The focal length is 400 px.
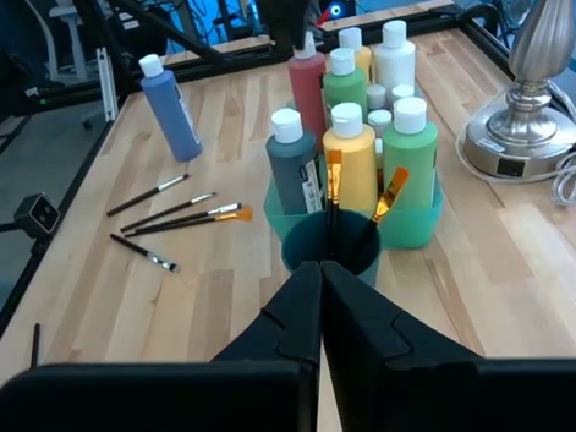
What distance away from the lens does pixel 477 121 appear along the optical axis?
516 mm

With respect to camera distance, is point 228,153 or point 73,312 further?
point 228,153

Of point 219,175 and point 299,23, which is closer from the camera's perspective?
point 299,23

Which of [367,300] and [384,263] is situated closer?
[367,300]

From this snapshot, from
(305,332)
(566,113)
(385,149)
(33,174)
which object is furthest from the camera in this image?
(33,174)

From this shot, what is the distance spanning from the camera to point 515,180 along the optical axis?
472 millimetres

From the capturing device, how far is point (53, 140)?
107.21 inches

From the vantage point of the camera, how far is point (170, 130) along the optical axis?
0.609 metres

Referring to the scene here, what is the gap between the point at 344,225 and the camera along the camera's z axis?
34.5cm

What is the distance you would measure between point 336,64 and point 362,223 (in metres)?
0.209

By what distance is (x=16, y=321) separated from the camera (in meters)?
0.469

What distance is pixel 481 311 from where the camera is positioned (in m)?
0.371

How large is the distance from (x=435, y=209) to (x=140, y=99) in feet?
2.288

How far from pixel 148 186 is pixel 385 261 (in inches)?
15.08

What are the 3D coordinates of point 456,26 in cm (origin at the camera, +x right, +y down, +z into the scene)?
(34.9, -39.2, 81.0)

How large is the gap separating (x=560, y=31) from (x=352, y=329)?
0.462 metres

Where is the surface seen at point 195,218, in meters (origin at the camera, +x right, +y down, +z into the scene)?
(-0.125, 0.003, 0.538)

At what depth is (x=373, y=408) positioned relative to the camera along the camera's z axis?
62mm

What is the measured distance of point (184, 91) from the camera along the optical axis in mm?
845

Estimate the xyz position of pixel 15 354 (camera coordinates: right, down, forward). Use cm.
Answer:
(-30.1, 15.3, 43.5)

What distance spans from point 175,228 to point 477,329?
38.0 centimetres

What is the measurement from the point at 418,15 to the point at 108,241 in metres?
0.772

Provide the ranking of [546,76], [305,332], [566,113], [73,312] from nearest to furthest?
[305,332] → [546,76] → [73,312] → [566,113]
